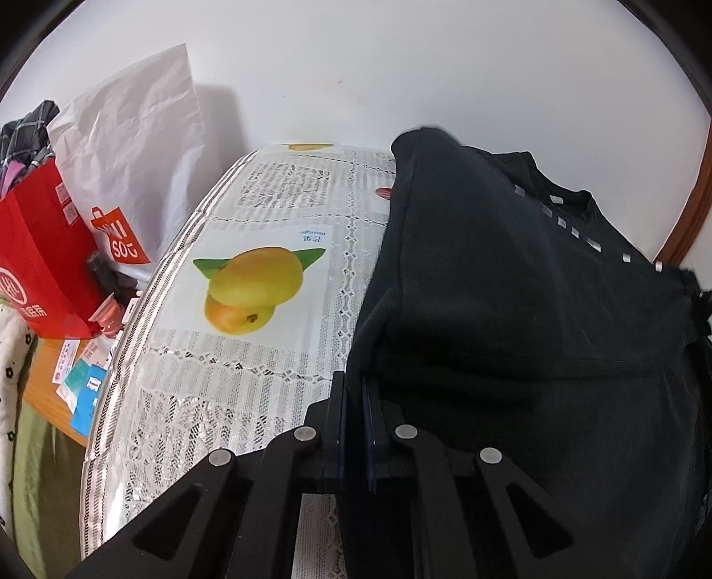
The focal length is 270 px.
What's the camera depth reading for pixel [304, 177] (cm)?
Maybe 24.2cm.
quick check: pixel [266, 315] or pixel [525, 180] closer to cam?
Pixel [266, 315], it seems.
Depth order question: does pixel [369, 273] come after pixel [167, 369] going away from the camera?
yes
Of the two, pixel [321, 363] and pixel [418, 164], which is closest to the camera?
I'd say pixel [321, 363].
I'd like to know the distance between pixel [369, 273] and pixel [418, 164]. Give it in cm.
approx 11.0cm
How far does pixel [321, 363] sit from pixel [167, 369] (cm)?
Looks like 8.1cm.
